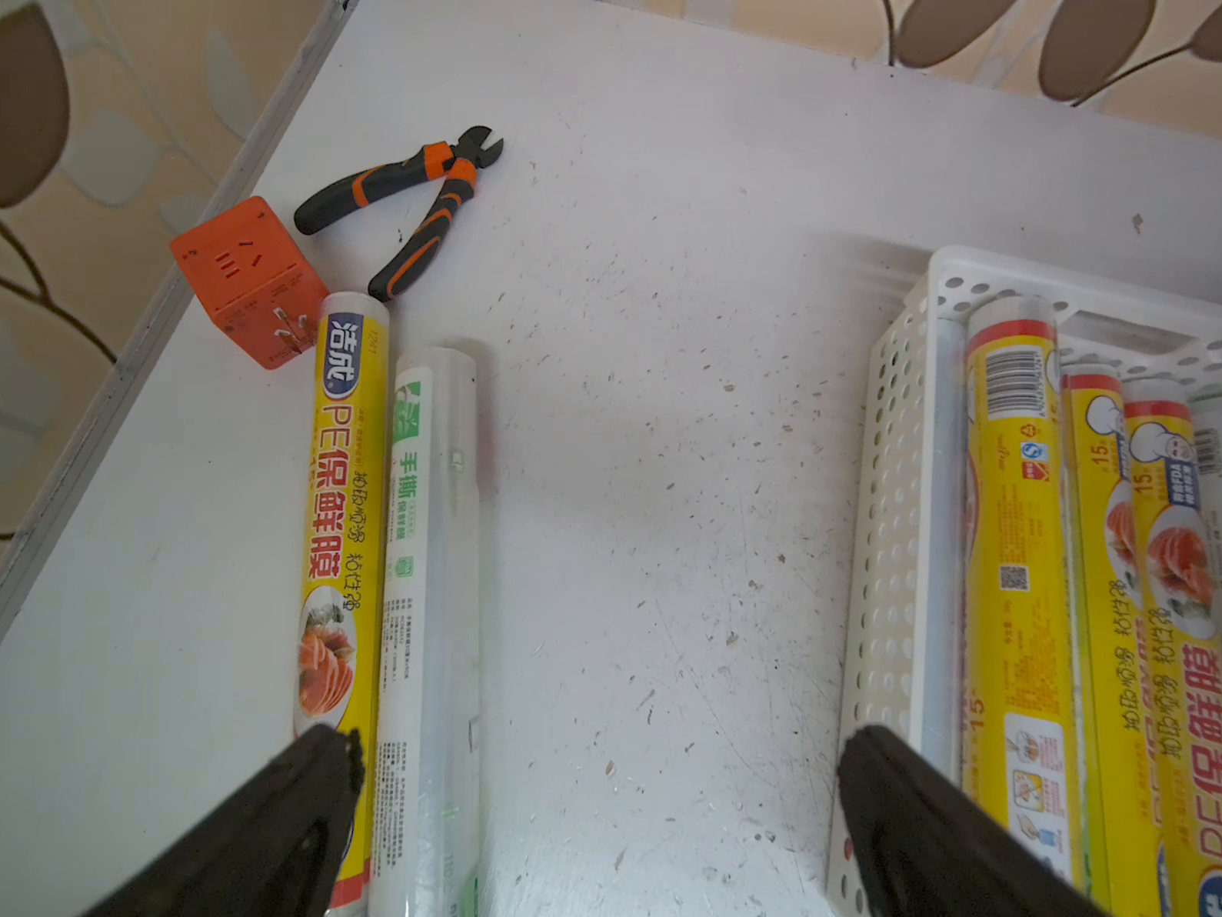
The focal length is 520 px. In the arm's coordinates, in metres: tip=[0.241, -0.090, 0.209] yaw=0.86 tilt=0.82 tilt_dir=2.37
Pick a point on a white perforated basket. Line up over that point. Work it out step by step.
White perforated basket: at (907, 501)
Spot straight below the gripper: (575, 691)
Offset right in the image ≈ 0.167 m
Offset up in the image ≈ 0.085 m
Image right, in the arm's axes = (cos(yaw), sin(yaw)) = (cos(0.86), sin(0.86)) = (0.652, 0.758)
Image up, in the arm's axes = (-sin(yaw), cos(yaw)) = (-0.758, 0.652)
Move = offset right · image right + offset up · image up = 0.167 · (0.652, 0.758) + 0.085 · (-0.758, 0.652) = (0.044, 0.182) m
Goal = tip + move = (0.241, -0.090) + (0.044, 0.182) = (0.285, 0.092) m
Length of the move = √(0.044² + 0.182²) = 0.187 m
Lined up before the move (within 0.02 m)? 0.187 ≥ 0.02, so no
